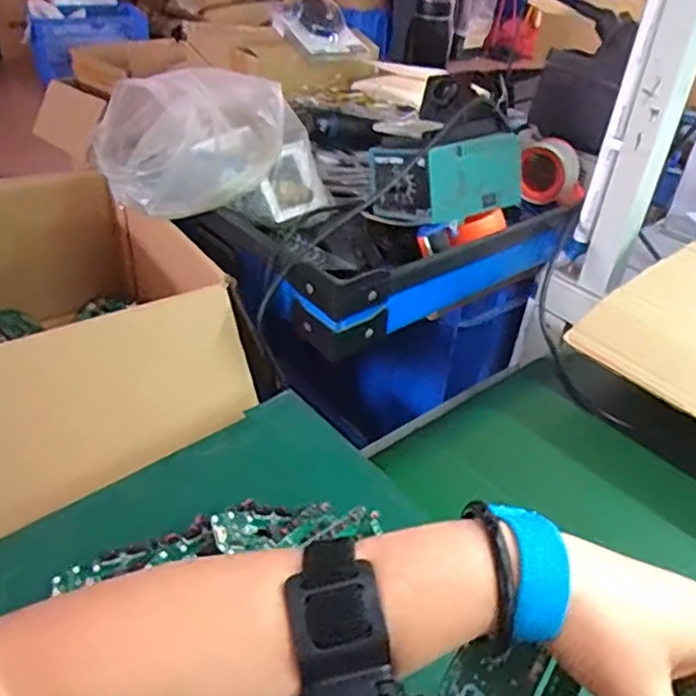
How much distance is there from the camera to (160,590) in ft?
0.803

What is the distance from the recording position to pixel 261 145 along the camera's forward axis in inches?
30.84

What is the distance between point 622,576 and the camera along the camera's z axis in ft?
0.866

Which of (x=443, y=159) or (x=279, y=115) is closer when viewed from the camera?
(x=443, y=159)

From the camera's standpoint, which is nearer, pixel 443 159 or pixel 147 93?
pixel 443 159

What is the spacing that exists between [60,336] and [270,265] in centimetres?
21.8

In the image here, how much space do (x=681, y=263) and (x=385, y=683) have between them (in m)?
0.589

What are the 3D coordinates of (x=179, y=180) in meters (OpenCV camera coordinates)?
(-0.197, -0.196, 0.748)

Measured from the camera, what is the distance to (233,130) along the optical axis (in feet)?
2.612

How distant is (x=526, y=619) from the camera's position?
25.3 cm

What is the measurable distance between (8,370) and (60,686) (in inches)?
15.11

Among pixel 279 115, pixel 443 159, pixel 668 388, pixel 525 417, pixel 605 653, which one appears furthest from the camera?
pixel 279 115

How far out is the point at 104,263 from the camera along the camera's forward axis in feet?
3.448

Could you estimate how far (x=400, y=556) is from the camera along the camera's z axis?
26.4 centimetres

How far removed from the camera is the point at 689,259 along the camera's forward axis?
0.683 metres

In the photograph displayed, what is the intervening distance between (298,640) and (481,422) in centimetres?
42.1

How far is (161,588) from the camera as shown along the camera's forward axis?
0.246 meters

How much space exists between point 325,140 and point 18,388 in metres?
0.567

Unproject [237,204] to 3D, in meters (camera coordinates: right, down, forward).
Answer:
(-0.132, -0.171, 0.763)

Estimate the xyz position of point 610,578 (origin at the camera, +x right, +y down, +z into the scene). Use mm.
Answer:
(108, 94, 262)

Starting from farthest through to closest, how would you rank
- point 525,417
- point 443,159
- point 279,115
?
point 279,115 → point 443,159 → point 525,417

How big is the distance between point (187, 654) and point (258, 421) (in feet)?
1.146
